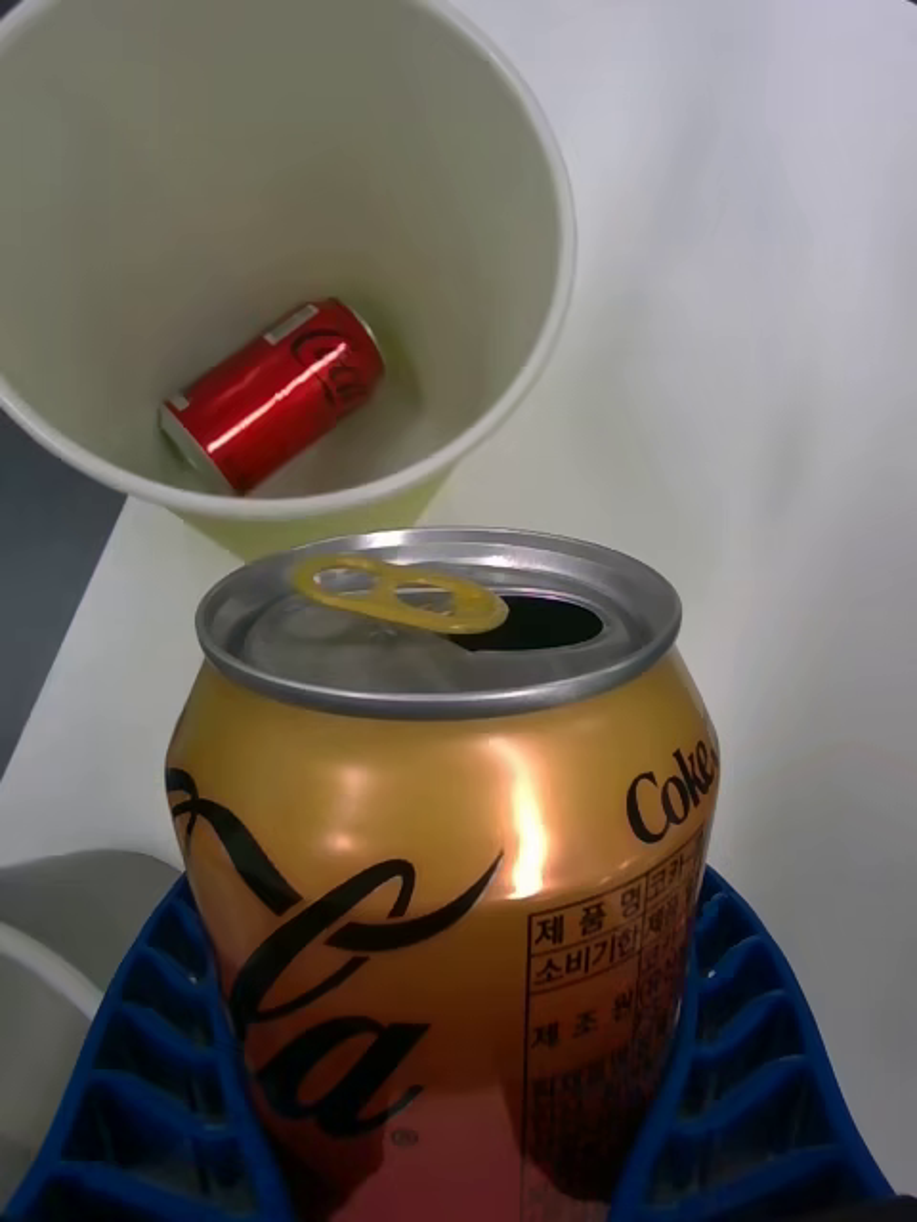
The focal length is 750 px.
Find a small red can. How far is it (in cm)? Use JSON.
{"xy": [276, 394], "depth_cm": 40.4}
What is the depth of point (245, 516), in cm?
22.9
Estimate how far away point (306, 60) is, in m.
0.295
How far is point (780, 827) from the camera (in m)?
0.476
